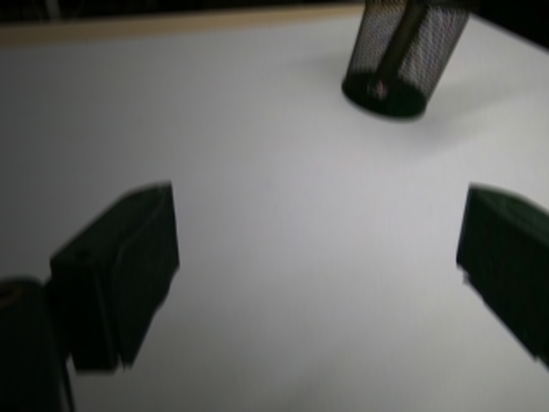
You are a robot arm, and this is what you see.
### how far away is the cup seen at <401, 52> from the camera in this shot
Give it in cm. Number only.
28.7

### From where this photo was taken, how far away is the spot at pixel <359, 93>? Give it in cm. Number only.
32.7

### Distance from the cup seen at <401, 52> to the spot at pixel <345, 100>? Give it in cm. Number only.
6.8

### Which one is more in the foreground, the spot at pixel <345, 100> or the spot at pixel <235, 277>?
spot at pixel <235, 277>

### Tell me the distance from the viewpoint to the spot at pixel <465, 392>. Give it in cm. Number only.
16.6

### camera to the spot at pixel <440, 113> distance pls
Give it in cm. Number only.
34.8

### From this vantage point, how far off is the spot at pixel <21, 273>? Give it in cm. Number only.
17.8

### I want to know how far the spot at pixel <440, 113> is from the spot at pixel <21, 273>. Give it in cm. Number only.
34.5

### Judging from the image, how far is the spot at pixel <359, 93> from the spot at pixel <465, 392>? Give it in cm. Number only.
24.7

